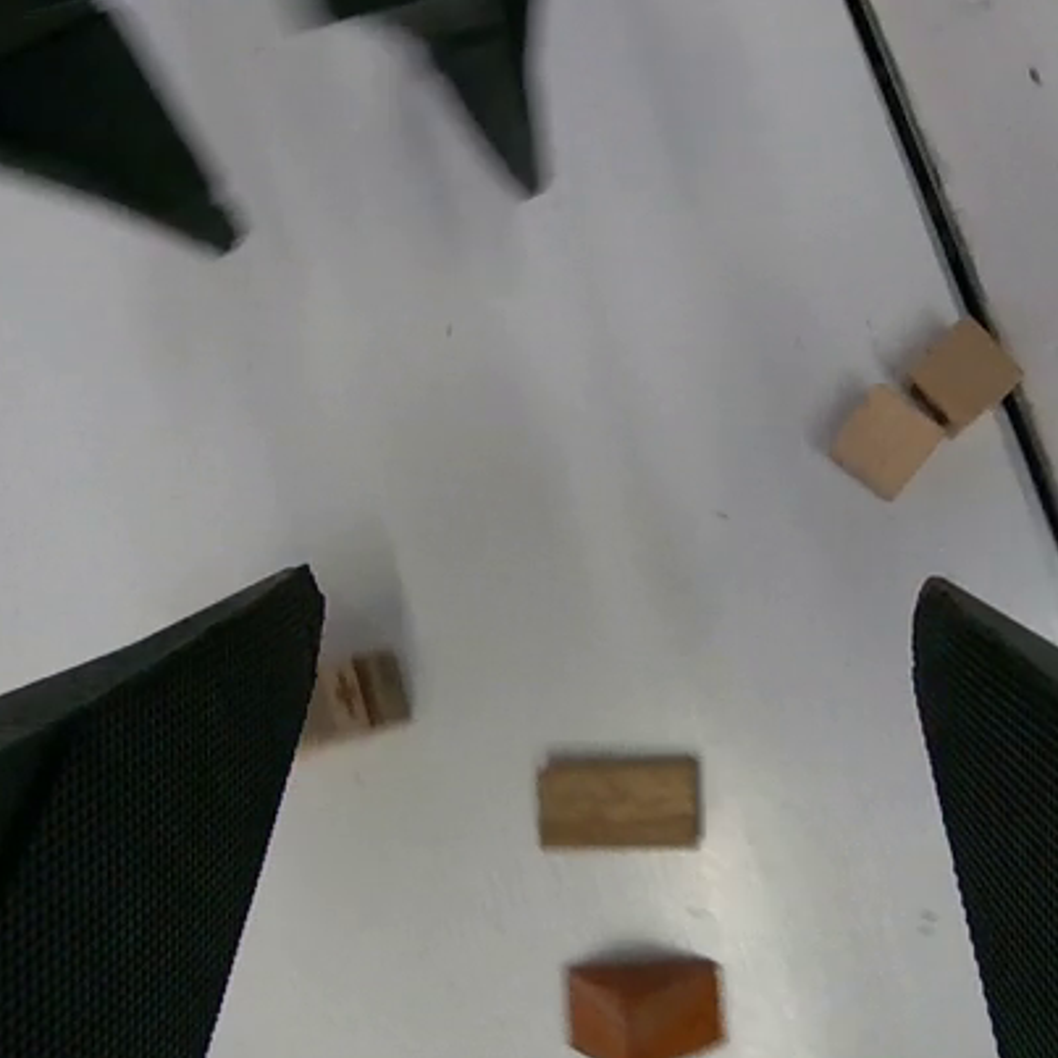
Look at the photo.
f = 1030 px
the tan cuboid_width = 1.3 inches.
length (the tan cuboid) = 2.3 inches.
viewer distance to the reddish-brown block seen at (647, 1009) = 14.2 inches.
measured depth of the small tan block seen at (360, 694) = 15.2 inches.
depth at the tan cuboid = 14.9 inches.
